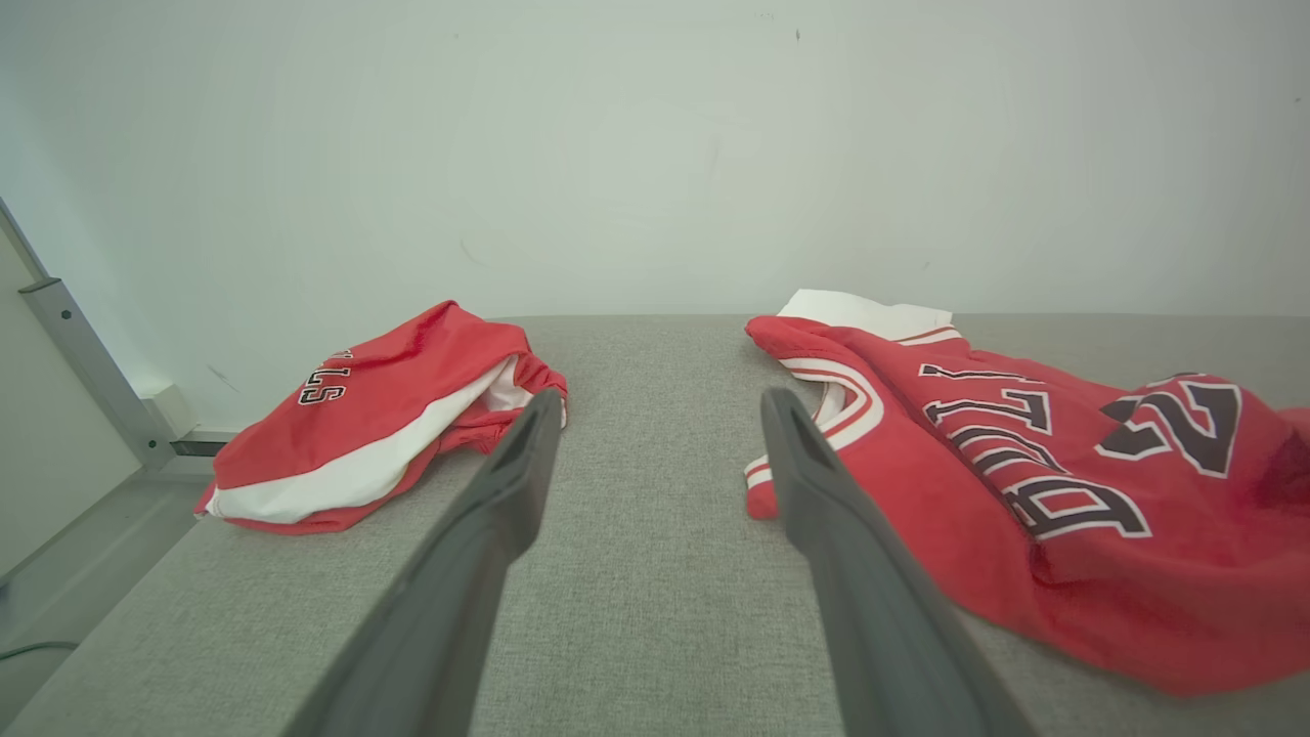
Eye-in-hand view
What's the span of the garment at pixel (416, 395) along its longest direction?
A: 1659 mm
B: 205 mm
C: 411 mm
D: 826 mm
B: 205 mm
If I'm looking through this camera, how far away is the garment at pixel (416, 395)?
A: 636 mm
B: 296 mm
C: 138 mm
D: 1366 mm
B: 296 mm
